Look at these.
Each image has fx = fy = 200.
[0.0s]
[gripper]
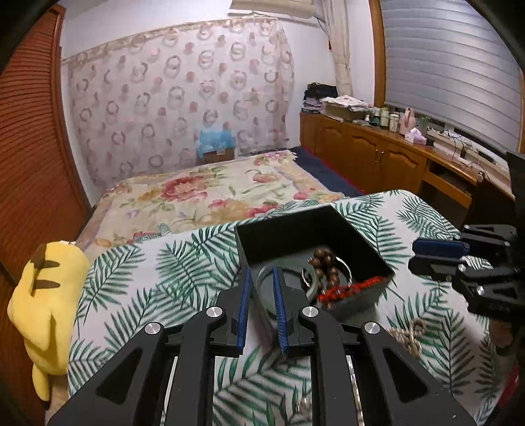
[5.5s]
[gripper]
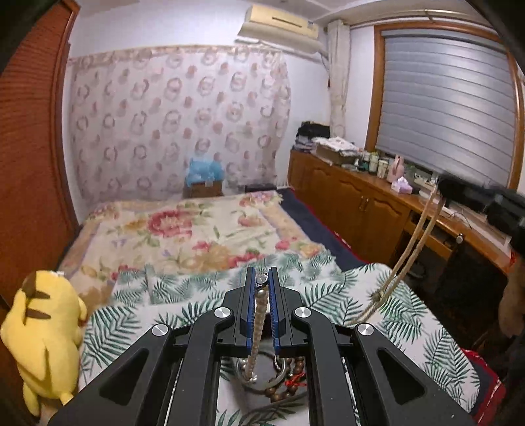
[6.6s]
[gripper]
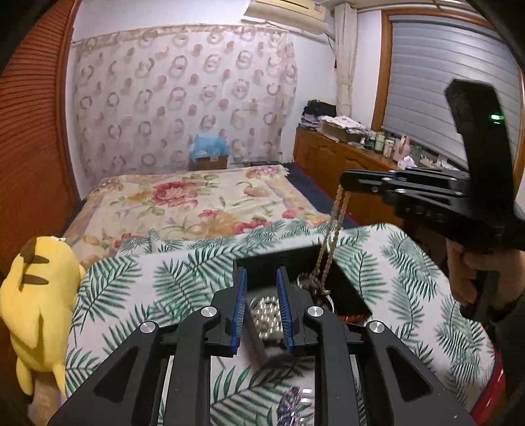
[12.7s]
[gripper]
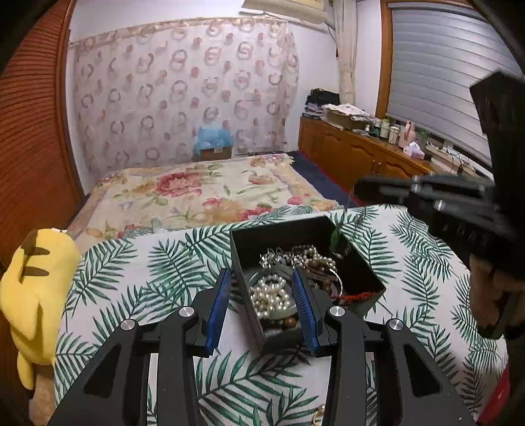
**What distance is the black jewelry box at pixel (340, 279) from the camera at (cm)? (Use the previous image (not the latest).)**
It's roughly 23.9 cm from the lens.

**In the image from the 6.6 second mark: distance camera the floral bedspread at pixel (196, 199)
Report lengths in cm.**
About 101.8 cm.

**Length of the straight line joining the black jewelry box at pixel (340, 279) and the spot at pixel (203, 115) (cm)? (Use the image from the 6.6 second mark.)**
approx 198.1 cm

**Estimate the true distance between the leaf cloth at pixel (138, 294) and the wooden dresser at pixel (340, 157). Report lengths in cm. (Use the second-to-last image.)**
roughly 177.4 cm

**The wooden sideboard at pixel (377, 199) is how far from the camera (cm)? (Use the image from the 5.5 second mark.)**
Close to 130.4 cm.

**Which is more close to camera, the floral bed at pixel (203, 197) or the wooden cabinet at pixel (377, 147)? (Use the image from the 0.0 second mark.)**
The floral bed, it seems.

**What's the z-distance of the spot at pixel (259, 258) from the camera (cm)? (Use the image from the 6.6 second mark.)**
25.2 cm.

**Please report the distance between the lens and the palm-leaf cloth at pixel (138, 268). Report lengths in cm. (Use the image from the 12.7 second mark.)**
It's roughly 23.5 cm from the lens.

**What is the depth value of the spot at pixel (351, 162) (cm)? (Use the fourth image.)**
Approximately 153.6 cm.

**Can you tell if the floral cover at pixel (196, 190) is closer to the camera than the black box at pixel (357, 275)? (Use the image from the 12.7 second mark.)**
no

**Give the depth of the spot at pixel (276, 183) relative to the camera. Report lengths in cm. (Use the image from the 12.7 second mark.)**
Close to 109.0 cm.

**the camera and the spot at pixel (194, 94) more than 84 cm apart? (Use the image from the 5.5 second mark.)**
yes

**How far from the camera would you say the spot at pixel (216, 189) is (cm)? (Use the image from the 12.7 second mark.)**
Its depth is about 102.0 cm.

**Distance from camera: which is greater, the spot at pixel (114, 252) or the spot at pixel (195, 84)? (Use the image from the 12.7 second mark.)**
The spot at pixel (195, 84) is deeper.

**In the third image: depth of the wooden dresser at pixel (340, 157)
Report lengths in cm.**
The depth is 162.1 cm.

